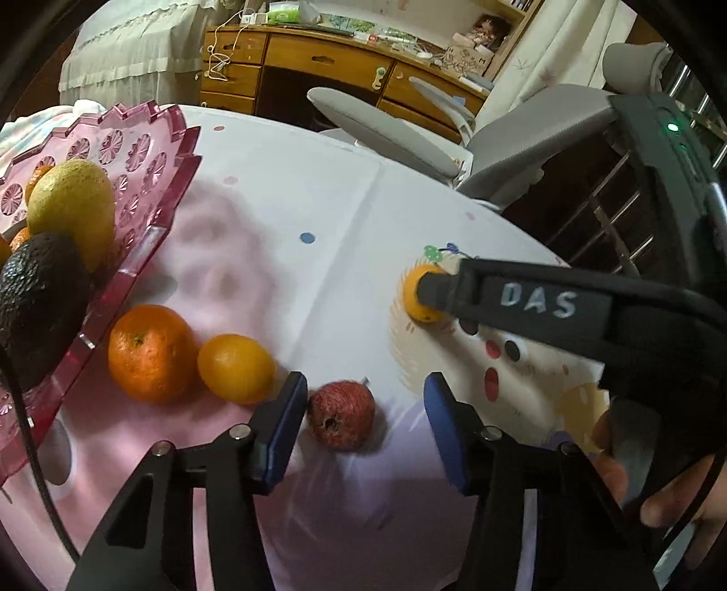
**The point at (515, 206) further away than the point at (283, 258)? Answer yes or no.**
Yes.

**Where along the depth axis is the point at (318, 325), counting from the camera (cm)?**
Approx. 15.3 centimetres.

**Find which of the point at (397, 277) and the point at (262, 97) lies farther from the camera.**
The point at (262, 97).

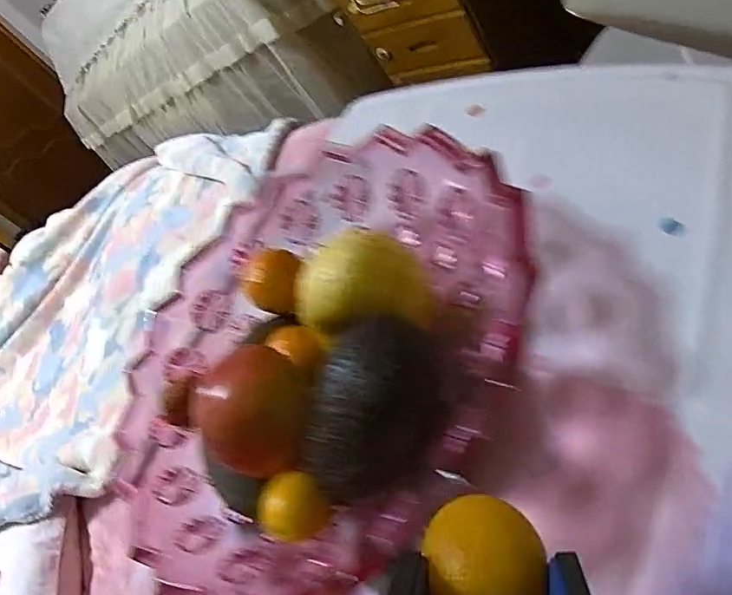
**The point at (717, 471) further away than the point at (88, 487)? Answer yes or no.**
No.

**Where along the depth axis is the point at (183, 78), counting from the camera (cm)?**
Approx. 158.9 centimetres.

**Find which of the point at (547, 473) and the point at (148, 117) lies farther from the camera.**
The point at (148, 117).

